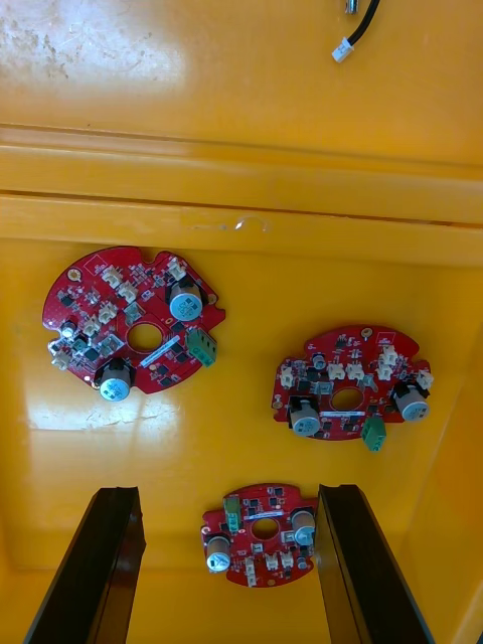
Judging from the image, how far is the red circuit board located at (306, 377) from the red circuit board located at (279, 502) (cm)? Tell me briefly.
Around 10.8 centimetres.
